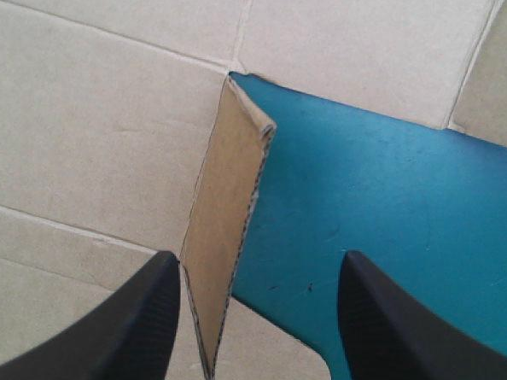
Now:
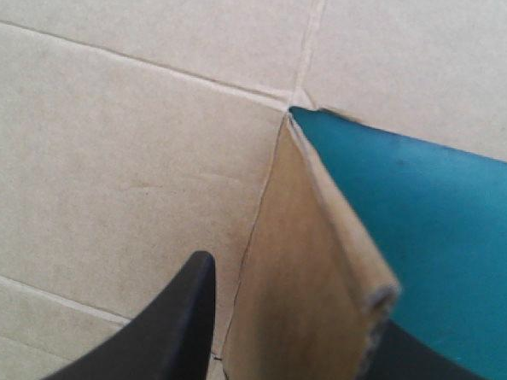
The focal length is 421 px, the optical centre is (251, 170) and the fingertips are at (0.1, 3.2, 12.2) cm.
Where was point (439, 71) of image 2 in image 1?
[324, 49]
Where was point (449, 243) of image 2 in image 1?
[333, 167]
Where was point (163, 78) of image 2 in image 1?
[140, 49]
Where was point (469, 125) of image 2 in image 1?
[344, 85]
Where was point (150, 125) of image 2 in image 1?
[129, 84]
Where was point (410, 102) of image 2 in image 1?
[307, 70]
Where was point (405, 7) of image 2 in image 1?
[302, 6]
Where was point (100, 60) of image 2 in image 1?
[93, 35]
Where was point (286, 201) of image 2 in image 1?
[225, 128]
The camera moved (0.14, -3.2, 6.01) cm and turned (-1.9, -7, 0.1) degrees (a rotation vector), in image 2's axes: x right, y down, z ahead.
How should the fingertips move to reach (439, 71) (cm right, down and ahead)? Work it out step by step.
Match in image 1: (324, 49)
Lens distortion: small
With the camera's turn undone = (324, 49) rotated by (1.9, 7, -0.1) degrees = (379, 30)
Parallax in x = 379 − 439 = -60 px
Pixels from centre = 379 − 251 = 128 px
Depth = (focal length × move right − pixels from centre × move ahead) / parallax = (421 × 0.14 − 128 × 6.01) / (-60) = (58.94 − 769.28) / (-60) = -710.34 / (-60) = 11.8 cm
Right of the camera = (x − centre x) × depth / focal length = (439 − 251) × 11.8 / 421 = 5.3 cm
Down from the camera = (y − centre y) × depth / focal length = (71 − 170) × 11.8 / 421 = -2.8 cm
Offset = (right, down, depth) − fingertips = (5.3, -2.8, 11.8) − (0.1, 3.2, 12.2) = (5.2, -6.0, -0.4) cm
Between the fingers? no
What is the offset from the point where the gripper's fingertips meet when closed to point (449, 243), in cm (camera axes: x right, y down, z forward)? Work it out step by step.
Match in image 1: (333, 167)
Lens distortion: small
With the camera's turn undone = (333, 167) rotated by (1.9, 7, -0.1) degrees = (388, 152)
Parallax in y = 152 − 243 = -91 px
Pixels from centre = 152 − 170 = -18 px
Depth = (focal length × move down − pixels from centre × move ahead) / parallax = (421 × (-3.2) − (-18) × 6.01) / (-91) = (-1347.2 − (-108.18)) / (-91) = -1239.02 / (-91) = 13.6 cm
Right of the camera = (x − centre x) × depth / focal length = (449 − 251) × 13.6 / 421 = 6.4 cm
Down from the camera = (y − centre y) × depth / focal length = (243 − 170) × 13.6 / 421 = 2.4 cm
Offset = (right, down, depth) − fingertips = (6.4, 2.4, 13.6) − (0.1, 3.2, 12.2) = (6.3, -0.8, 1.4) cm
Between the fingers? no
